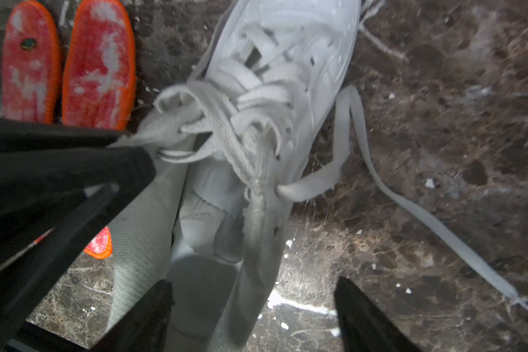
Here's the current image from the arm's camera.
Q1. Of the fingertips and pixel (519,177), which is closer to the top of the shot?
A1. Pixel (519,177).

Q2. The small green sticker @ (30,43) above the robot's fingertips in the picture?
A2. Yes.

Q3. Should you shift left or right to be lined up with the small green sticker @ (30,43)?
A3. Left.

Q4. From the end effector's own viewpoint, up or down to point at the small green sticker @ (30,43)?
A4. Up.

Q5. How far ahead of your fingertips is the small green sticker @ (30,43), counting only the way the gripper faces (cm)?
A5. 17.9 centimeters.

